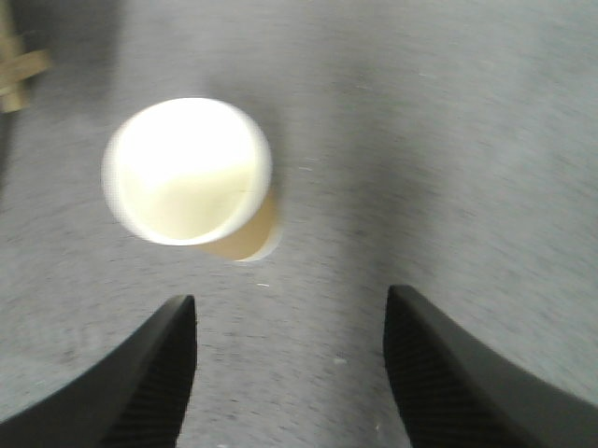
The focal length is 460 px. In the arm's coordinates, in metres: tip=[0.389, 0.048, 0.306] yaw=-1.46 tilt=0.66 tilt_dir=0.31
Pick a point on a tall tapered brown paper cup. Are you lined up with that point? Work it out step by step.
Tall tapered brown paper cup: at (188, 163)
Where the gripper would land, going straight down: (329, 324)
Offset right in the picture ≈ -0.083 m
Offset up in the picture ≈ 0.097 m
Picture right, in the arm's axes = (cos(yaw), sin(yaw)) = (cos(-1.46), sin(-1.46)) = (0.111, -0.994)
Picture up, in the arm's axes = (-sin(yaw), cos(yaw)) = (0.994, 0.111)
Move = offset right · picture right + offset up · picture up = -0.083 · (0.111, -0.994) + 0.097 · (0.994, 0.111) = (0.087, 0.093) m
Target = tip + move = (0.389, 0.048) + (0.087, 0.093) = (0.476, 0.141) m
Distance to move = √(0.087² + 0.093²) = 0.127 m
Lined up (within 0.02 m)? 0.127 ≥ 0.02, so no
